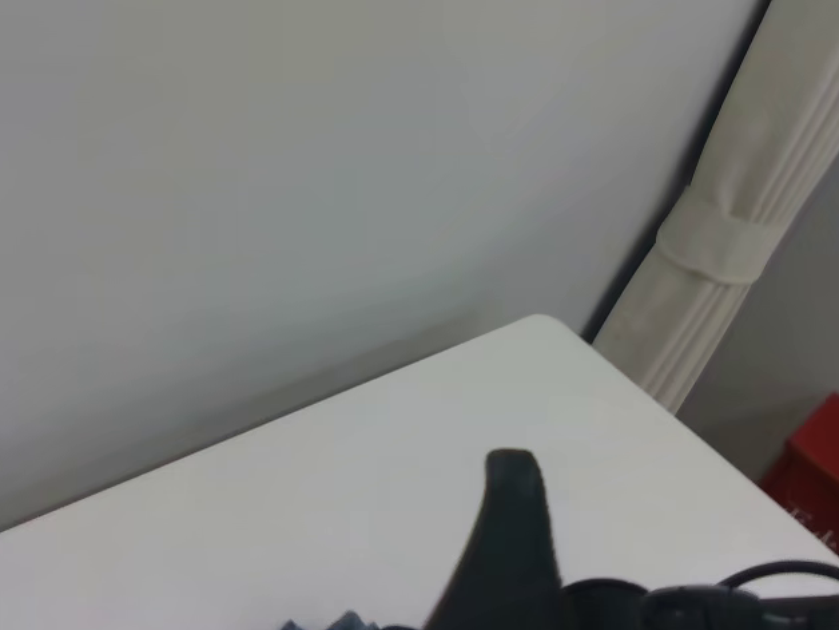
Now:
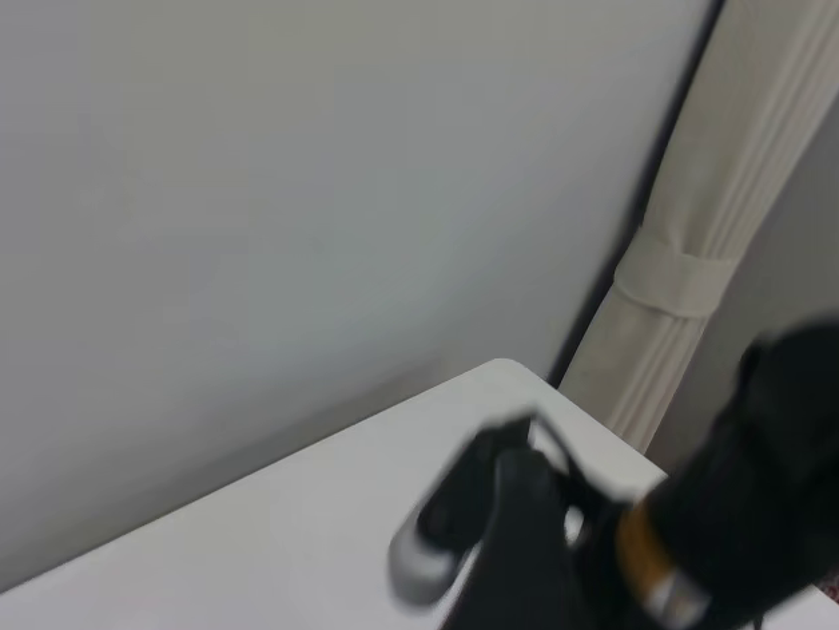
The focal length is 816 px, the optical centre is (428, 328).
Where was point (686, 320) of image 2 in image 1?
[727, 286]
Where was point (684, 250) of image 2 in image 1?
[732, 213]
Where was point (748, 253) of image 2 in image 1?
[796, 220]
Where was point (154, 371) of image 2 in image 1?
[190, 305]
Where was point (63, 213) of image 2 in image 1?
[107, 134]
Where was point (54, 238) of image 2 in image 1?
[96, 160]
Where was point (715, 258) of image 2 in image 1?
[764, 223]
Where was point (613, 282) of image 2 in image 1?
[656, 242]
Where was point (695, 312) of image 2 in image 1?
[738, 278]
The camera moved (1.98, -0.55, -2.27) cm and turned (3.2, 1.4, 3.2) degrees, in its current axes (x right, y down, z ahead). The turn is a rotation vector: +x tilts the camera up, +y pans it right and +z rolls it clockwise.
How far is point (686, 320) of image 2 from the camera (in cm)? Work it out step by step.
Match in image 1: (727, 286)
Lens distortion: small
Corrected for the turn = (727, 286) rotated by (-3.2, -1.4, -3.2) degrees = (703, 316)
Parallax in x = 703 - 686 = 17 px
Pixels from centre = 703 - 428 = 275 px
Depth = (focal length × move right - pixels from centre × move ahead) / parallax = (816 × 1.98 - 275 × (-2.27)) / 17 = (1615.68 - (-624.25)) / 17 = 2239.93 / 17 = 131.8 cm
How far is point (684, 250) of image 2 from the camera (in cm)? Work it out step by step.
Match in image 1: (732, 213)
Lens distortion: small
Corrected for the turn = (732, 213) rotated by (-3.2, -1.4, -3.2) degrees = (702, 244)
Parallax in x = 702 - 684 = 18 px
Pixels from centre = 702 - 428 = 274 px
Depth = (focal length × move right - pixels from centre × move ahead) / parallax = (816 × 1.98 - 274 × (-2.27)) / 18 = (1615.68 - (-621.98)) / 18 = 2237.66 / 18 = 124.3 cm
